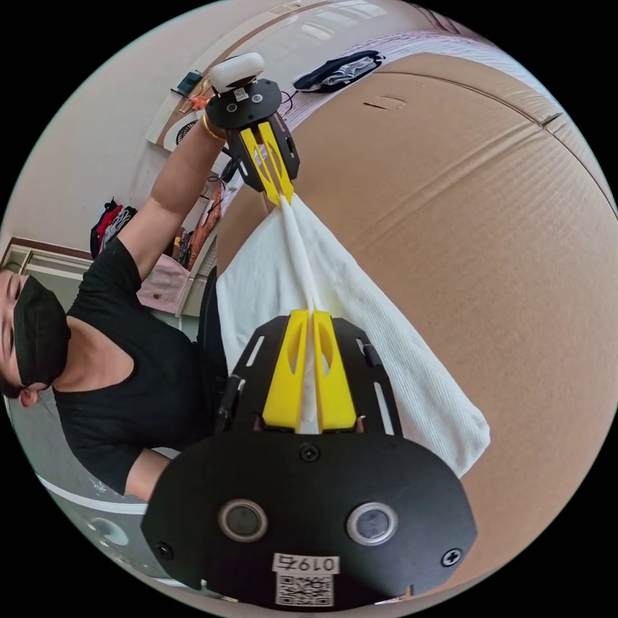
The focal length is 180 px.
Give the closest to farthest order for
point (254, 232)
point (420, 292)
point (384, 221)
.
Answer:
point (420, 292), point (384, 221), point (254, 232)

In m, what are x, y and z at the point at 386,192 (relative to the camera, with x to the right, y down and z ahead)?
(0.129, -0.204, 0.239)

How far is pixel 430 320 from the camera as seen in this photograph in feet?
0.61

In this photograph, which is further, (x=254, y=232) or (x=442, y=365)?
(x=254, y=232)

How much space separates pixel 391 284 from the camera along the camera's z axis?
0.731 ft

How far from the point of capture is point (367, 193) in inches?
10.37

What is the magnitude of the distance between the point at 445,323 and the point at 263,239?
1.277 feet

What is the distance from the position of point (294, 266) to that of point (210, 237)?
1.31 metres

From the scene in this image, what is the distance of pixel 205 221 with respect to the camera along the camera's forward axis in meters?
1.24

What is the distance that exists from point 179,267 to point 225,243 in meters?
1.23

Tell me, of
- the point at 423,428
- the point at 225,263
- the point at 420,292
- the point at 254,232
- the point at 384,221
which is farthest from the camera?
the point at 225,263

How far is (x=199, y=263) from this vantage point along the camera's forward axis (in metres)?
1.43

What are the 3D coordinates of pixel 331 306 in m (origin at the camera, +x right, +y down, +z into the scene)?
(0.034, -0.015, 0.261)

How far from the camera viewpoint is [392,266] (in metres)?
0.23

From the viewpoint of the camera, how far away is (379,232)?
0.797 ft

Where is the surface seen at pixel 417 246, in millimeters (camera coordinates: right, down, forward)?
(145, -93, 204)

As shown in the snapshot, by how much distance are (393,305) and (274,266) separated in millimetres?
242

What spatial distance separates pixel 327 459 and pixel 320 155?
563 mm

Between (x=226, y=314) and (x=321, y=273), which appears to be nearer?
(x=321, y=273)

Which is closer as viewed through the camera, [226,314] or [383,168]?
[383,168]

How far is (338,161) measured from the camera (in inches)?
12.48

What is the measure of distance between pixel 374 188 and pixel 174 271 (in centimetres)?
197.3

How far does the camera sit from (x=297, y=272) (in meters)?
0.29
